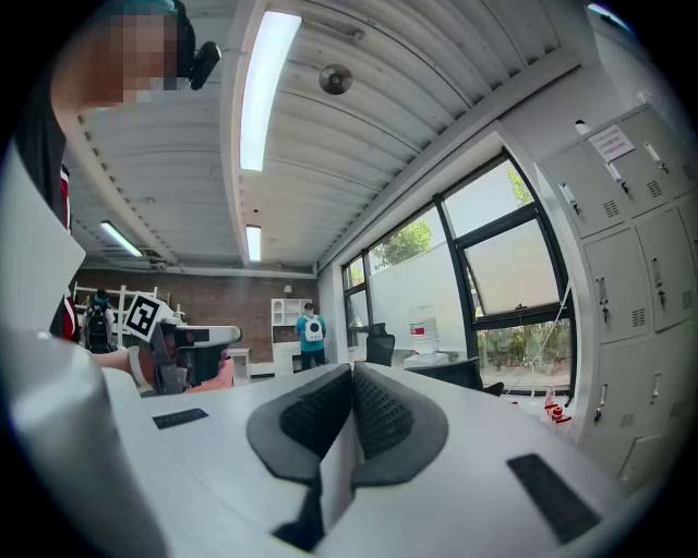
**Question:** distance camera point <441, 252>
**Answer:** ~1.95 m.

**Question:** Please determine whether point <405, 142> is closer to the camera than point <301, 239>. (yes/no)
**Answer:** Yes.

**Question:** What's the z-distance of point <386, 177> from the camera?
**Answer:** ~2.03 m.

